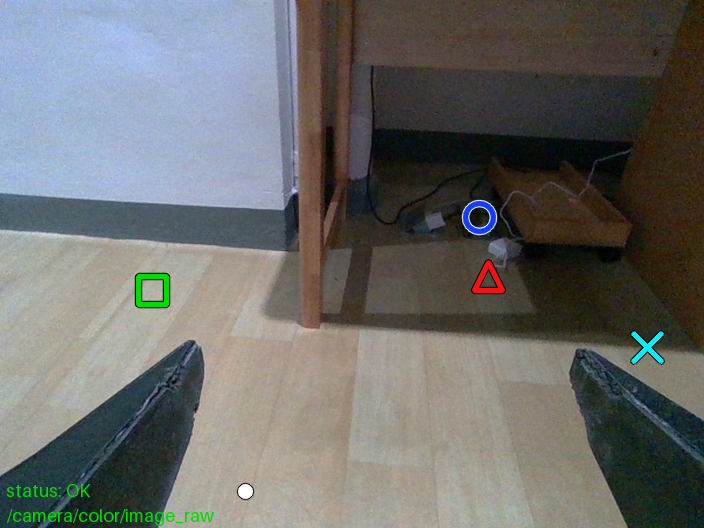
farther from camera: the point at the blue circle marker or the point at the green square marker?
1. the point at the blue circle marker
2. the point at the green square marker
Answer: 1
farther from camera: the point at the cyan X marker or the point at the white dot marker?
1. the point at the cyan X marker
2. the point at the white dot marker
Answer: 1
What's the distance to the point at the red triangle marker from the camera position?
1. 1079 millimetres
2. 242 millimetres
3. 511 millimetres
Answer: 1
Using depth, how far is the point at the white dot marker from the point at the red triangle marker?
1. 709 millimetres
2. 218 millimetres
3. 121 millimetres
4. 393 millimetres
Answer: 1
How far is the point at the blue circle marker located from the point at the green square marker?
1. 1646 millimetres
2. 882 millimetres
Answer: 2
